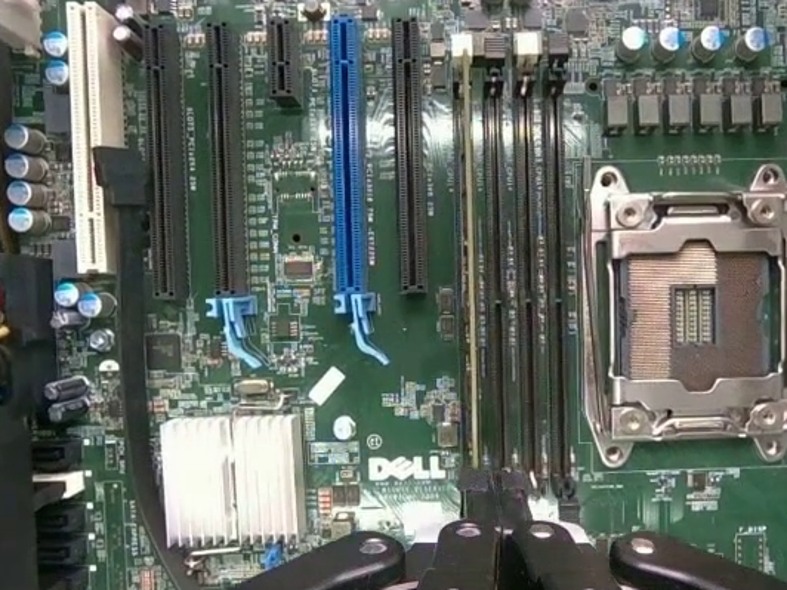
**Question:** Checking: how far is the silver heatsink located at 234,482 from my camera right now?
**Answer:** 19.3cm.

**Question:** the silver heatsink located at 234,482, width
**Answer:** 4.5cm.

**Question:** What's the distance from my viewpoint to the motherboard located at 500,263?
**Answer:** 19.8cm.

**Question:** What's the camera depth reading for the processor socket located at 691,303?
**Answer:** 19.9cm.

